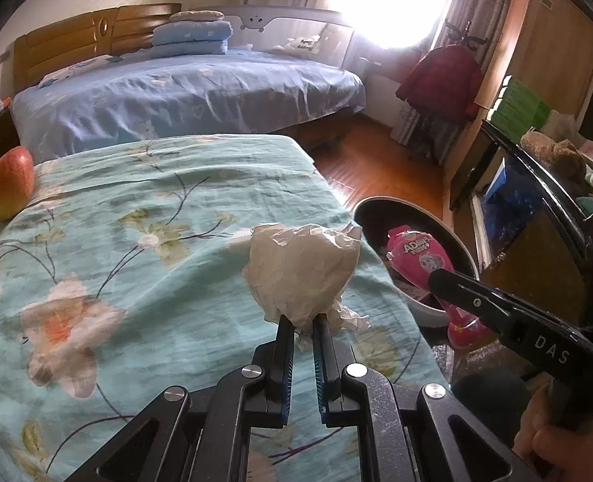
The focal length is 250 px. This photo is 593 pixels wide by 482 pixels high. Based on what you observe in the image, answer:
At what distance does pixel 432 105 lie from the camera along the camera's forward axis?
5.215 ft

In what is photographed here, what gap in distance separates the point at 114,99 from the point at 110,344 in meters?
0.479

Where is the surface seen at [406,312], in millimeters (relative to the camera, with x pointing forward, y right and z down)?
(190, 91, 58)

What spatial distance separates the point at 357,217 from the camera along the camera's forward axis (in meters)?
0.319

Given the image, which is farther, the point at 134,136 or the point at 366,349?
the point at 134,136

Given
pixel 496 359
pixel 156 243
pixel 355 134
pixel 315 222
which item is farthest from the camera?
pixel 355 134

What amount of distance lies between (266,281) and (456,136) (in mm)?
2303

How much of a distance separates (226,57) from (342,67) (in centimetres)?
80.2

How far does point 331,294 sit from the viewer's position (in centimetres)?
10.4

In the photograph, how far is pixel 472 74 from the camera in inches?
48.04

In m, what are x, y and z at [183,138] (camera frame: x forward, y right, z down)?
(0.326, -0.166, -0.152)

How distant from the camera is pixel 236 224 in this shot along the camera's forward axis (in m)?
0.228

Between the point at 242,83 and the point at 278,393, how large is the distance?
2.495 feet

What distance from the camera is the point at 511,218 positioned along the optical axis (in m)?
0.567

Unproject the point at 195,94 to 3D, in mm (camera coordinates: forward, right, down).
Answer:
(493, -239, -348)

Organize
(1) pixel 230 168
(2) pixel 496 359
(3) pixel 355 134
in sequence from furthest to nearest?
(3) pixel 355 134 > (2) pixel 496 359 > (1) pixel 230 168

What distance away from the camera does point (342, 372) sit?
0.075 m

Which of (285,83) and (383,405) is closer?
(383,405)

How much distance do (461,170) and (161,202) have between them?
1.566 metres

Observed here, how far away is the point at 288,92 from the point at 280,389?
0.921m

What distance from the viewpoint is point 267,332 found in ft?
0.531

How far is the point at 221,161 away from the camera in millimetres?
295

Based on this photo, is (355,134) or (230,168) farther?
(355,134)
